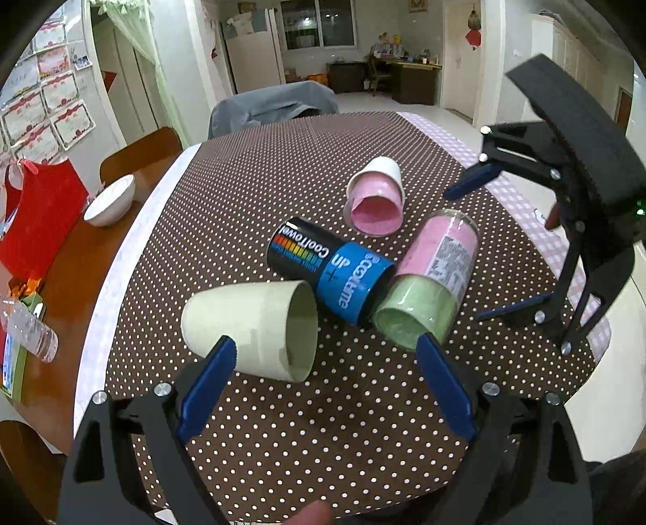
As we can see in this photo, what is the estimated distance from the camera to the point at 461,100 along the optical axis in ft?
9.008

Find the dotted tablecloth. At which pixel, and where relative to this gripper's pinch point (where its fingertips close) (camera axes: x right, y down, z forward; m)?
(283,424), offset (-0.033, 0.091, 0.045)

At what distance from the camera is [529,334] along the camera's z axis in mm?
195

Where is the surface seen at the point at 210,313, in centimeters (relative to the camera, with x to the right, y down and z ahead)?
(-8.6, 3.2, 17.3)

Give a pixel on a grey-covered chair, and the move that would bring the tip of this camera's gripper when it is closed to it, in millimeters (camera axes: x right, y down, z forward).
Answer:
[275, 107], offset (-183, -654, 654)

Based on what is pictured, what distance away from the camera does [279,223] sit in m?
0.333

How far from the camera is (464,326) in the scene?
21.6 centimetres

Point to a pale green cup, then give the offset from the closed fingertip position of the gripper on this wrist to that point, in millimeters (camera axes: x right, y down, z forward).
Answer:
(250, 329), offset (-48, 4, 26)

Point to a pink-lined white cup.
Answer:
[378, 198]

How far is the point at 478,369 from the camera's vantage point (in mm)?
187

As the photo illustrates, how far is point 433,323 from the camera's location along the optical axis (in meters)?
0.165

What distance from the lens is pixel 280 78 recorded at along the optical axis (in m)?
2.743

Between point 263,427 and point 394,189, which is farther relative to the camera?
point 394,189

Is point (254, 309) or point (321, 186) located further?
point (321, 186)

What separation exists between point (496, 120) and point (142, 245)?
3574 millimetres

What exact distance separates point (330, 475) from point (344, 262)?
0.571ft

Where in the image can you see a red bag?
(36, 218)

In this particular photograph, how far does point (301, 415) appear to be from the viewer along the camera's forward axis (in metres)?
0.180

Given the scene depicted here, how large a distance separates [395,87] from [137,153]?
12.940 feet

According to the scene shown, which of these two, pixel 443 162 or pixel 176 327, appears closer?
pixel 176 327

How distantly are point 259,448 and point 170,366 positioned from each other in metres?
0.128

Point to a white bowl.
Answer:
(111, 200)

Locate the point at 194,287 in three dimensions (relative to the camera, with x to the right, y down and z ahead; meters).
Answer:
(-0.158, 0.020, 0.277)
